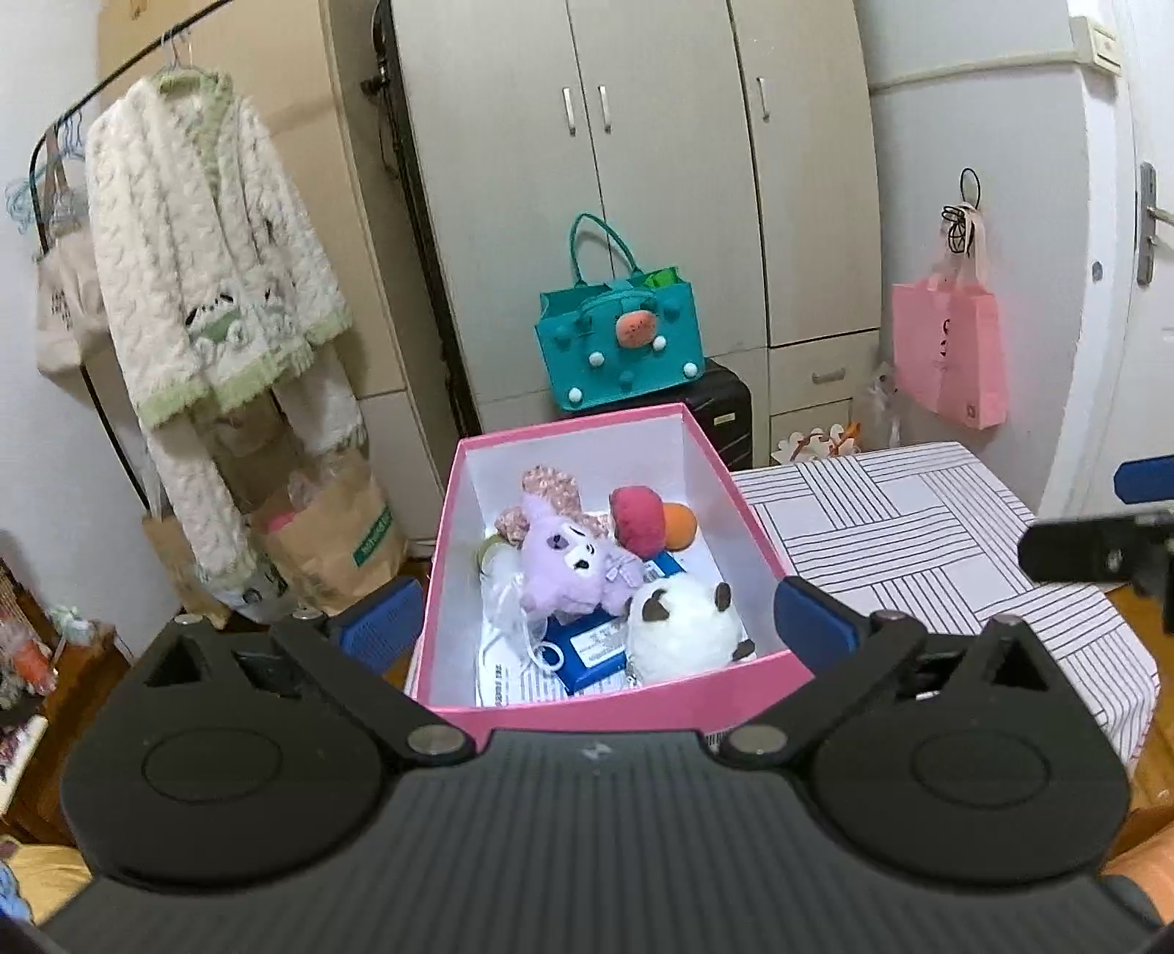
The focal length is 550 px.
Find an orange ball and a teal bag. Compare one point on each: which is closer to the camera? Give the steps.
Orange ball: at (679, 518), depth ≈ 45.3 cm
Teal bag: at (650, 310), depth ≈ 94.6 cm
Compare the depths: 45.3 < 94.6
Answer: orange ball
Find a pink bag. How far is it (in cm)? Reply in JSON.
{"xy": [947, 343], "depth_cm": 90.6}
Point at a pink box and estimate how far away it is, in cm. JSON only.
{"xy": [658, 448], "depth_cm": 48.2}
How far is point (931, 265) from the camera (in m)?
0.988
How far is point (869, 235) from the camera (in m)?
1.129
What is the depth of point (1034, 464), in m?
0.769
